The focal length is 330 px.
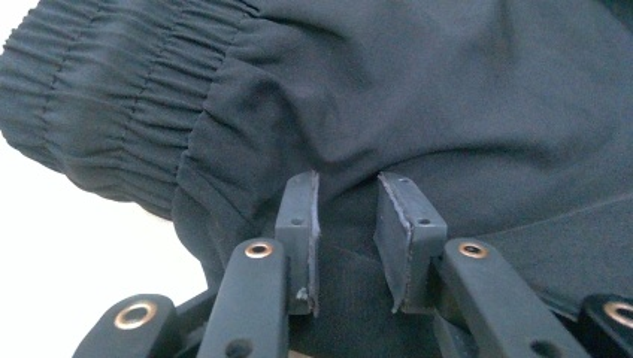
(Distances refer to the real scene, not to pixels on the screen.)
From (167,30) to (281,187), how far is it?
0.064 metres

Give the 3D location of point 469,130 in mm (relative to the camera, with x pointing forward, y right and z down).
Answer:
(122, 58, -19)

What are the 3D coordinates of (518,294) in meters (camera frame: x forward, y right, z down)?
(0.055, 0.035, 0.020)

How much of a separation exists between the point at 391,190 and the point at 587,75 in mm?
150

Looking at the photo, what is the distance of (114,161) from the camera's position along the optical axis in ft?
0.313

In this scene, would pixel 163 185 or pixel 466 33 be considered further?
pixel 466 33

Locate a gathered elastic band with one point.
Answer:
[112, 96]

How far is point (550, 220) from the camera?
0.121m

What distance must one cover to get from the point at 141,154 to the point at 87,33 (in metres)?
0.043

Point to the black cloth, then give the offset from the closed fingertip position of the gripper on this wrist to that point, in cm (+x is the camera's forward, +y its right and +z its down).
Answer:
[418, 96], offset (1.3, 3.3, -2.6)

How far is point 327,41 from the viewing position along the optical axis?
116mm

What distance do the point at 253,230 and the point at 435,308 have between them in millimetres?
54

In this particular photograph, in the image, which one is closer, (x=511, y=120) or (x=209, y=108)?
(x=209, y=108)

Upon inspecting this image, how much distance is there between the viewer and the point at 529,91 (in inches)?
5.87

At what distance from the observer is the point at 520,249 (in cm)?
11.3

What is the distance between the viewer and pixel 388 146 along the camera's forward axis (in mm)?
111

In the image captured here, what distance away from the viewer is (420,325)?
9.5 centimetres

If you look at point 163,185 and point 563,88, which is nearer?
point 163,185

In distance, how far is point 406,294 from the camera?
0.077m
